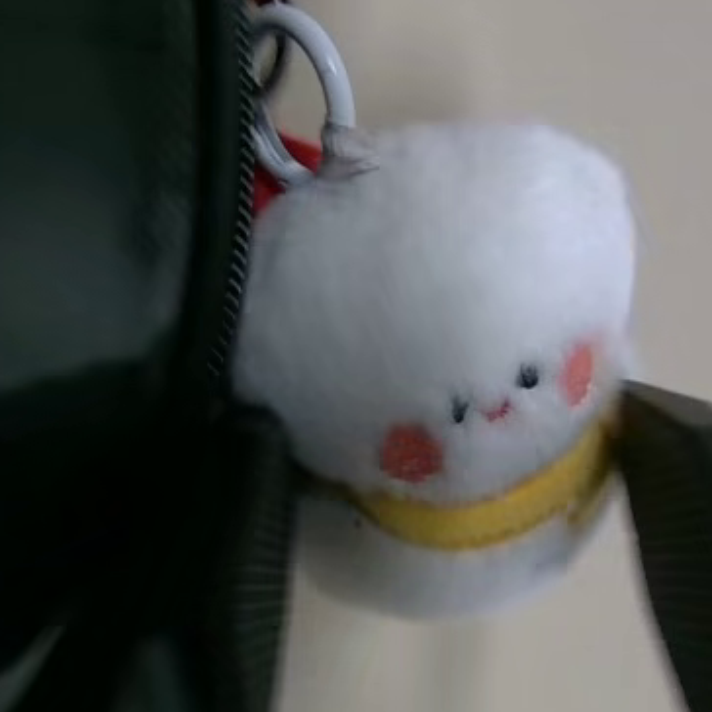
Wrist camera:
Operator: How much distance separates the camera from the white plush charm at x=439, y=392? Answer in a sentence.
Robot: Seen from the camera, the white plush charm at x=439, y=392 lies at a depth of 0.08 meters.
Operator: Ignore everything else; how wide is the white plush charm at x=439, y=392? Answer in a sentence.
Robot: The white plush charm at x=439, y=392 is approximately 0.04 meters in width.
